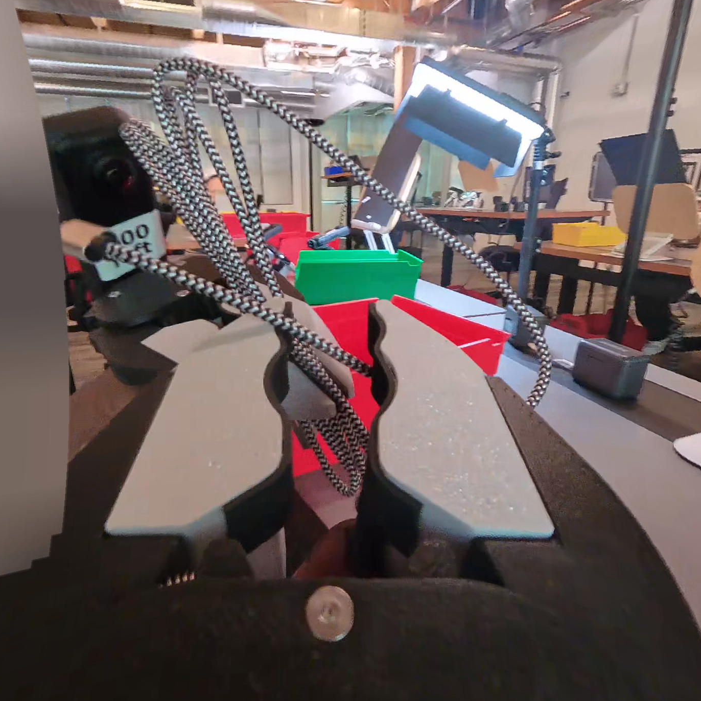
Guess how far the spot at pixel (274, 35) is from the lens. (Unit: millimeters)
Depth: 4116mm.

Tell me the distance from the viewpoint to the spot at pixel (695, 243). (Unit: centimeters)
Approximately 193.9cm.

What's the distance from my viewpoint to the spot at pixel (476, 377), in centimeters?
Approximately 9.6cm.

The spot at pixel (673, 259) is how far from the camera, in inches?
Its depth is about 67.9in.

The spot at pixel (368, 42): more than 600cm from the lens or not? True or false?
False.

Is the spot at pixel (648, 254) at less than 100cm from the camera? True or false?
False.

